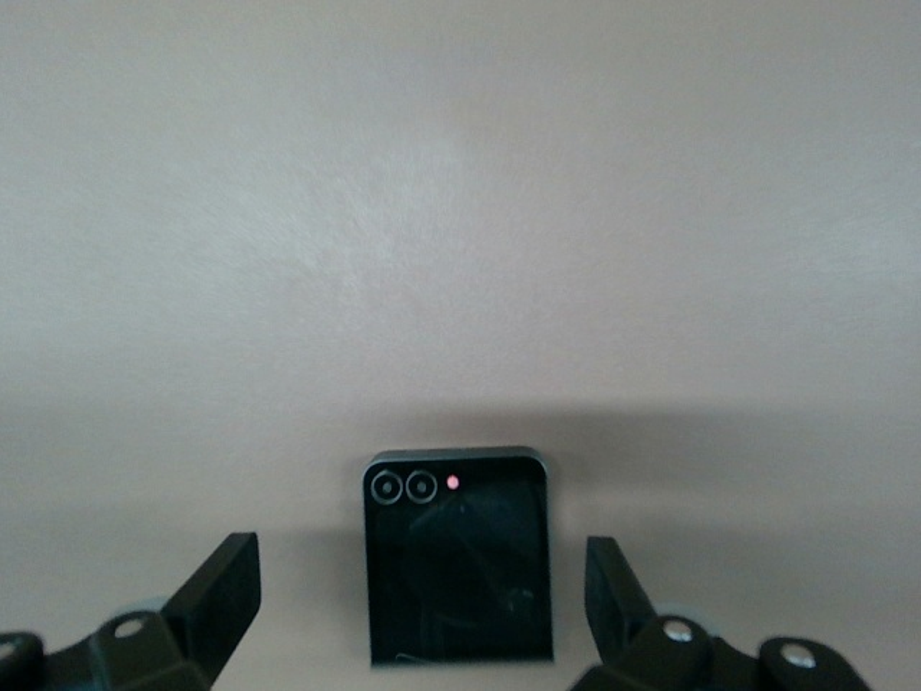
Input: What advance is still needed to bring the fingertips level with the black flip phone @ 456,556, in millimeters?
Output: 47
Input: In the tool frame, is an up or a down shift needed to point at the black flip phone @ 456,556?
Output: down
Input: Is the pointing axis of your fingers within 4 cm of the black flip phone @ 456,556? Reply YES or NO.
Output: YES.
